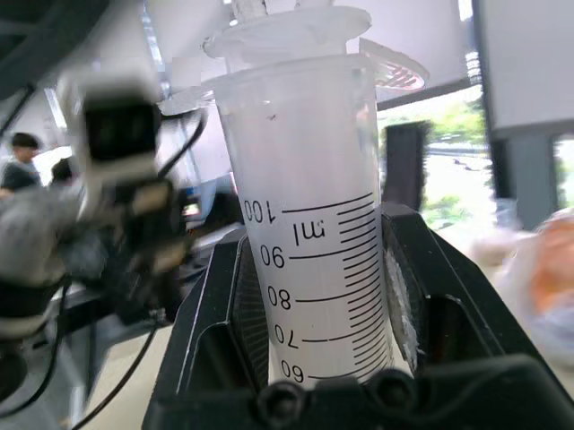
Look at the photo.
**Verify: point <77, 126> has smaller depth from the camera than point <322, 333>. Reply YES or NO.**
NO

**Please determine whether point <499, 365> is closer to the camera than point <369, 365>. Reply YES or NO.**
YES

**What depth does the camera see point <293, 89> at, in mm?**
Approx. 70 millimetres

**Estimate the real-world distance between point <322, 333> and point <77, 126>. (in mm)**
Approx. 161 millimetres

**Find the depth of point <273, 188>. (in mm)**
Approx. 75 millimetres

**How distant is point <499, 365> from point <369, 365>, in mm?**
Approx. 36 millimetres

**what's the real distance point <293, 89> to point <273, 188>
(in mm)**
Approx. 20 millimetres

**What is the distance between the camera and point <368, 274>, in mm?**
Approx. 81 millimetres

